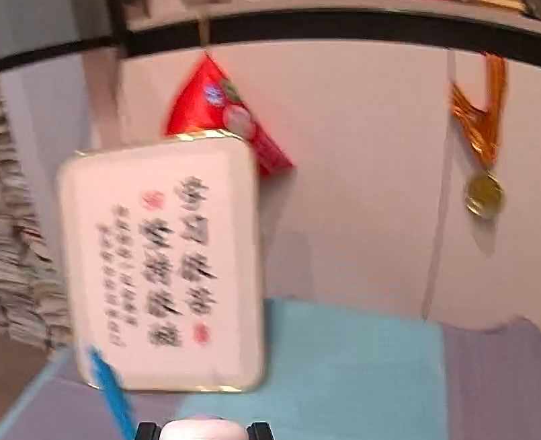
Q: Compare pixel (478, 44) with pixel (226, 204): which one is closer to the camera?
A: pixel (226, 204)
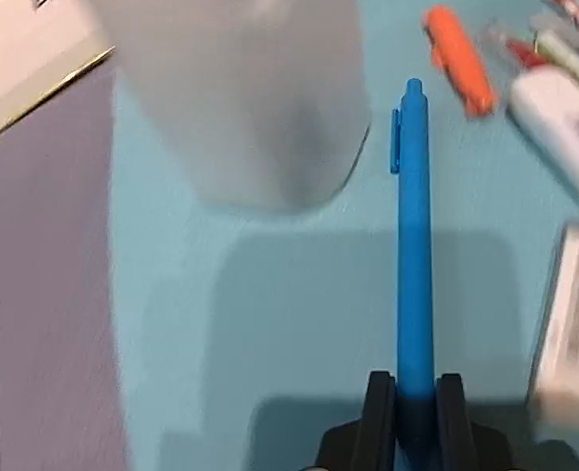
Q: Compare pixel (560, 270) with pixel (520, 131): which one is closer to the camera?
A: pixel (560, 270)
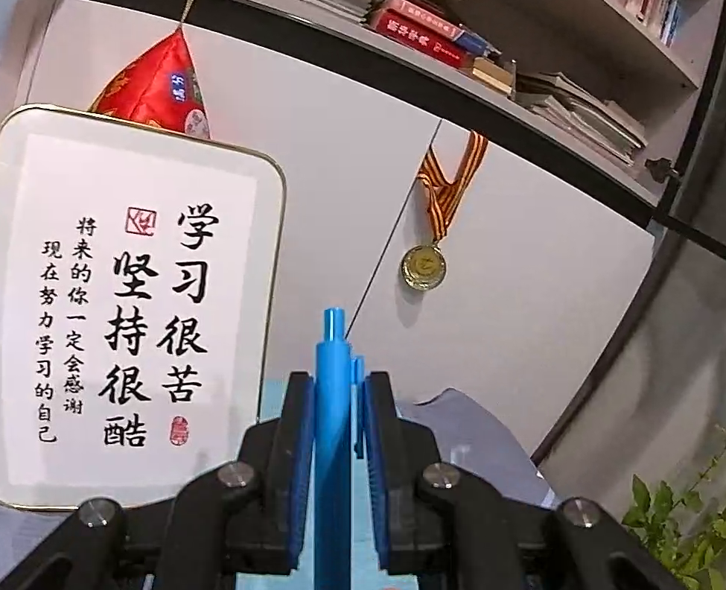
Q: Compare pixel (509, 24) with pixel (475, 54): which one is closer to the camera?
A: pixel (475, 54)
